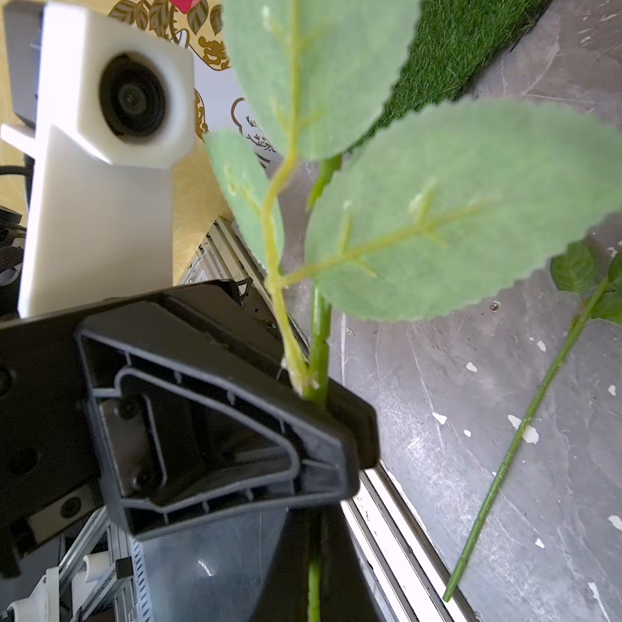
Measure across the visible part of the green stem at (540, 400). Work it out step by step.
True size ~ 27.5 cm
Opposite edges: (444, 592), (601, 280)
Size in the image = sqrt((601 - 444)**2 + (592 - 280)**2) = 349 px
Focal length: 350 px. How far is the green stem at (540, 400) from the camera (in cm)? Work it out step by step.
Distance = focal length * true size / size in the image = 350 * 27.5 / 349 = 27.6 cm
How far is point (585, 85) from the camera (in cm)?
32.4
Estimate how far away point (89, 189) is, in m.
0.11
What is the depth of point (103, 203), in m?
0.12
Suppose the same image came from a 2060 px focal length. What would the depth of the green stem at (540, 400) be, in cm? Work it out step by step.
Distance = focal length * true size / size in the image = 2060 * 27.5 / 349 = 162.3 cm
